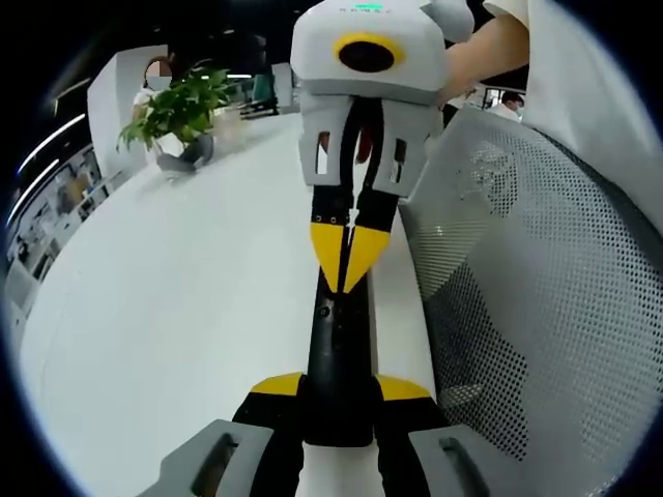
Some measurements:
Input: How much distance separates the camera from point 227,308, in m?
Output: 0.162
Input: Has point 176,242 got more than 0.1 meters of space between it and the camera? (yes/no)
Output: Yes
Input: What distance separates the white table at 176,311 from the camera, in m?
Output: 0.156
